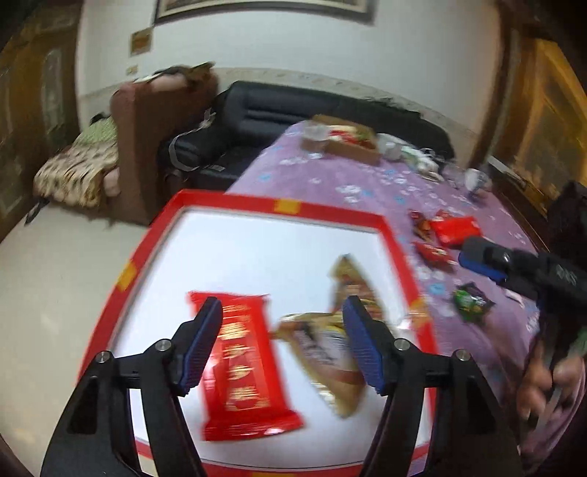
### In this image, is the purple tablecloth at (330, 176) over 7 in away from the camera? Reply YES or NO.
YES

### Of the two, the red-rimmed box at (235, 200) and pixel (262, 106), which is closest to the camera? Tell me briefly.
I'd say the red-rimmed box at (235, 200).

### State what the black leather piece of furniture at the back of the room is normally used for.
Sitting on

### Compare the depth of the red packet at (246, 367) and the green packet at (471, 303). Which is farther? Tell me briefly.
The green packet is farther.

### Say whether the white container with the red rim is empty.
No, there are packets inside it.

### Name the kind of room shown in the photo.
A living room

